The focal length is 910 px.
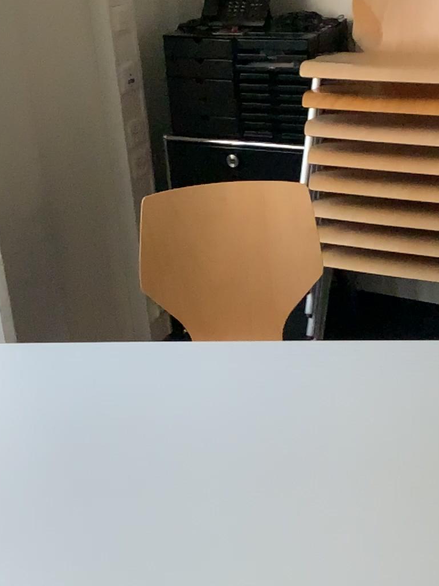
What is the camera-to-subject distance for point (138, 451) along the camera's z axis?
53.8 inches

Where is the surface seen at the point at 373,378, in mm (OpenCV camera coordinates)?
(248, 139, 1471)

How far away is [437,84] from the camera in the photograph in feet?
7.49

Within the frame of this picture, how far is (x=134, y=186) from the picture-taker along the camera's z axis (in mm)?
2987

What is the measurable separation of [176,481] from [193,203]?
3.22ft

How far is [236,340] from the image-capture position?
2207mm

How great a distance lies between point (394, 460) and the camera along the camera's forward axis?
1287 mm

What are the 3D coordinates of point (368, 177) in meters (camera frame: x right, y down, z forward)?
(0.42, -0.32, 2.50)

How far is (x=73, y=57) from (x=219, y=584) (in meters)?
1.94

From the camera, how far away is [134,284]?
10.5 ft

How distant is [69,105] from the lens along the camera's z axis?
2.72 m

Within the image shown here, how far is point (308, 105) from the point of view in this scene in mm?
2366

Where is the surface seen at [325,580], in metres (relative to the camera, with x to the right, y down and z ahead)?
(0.13, 0.34, 1.10)

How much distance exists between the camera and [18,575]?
3.79 feet
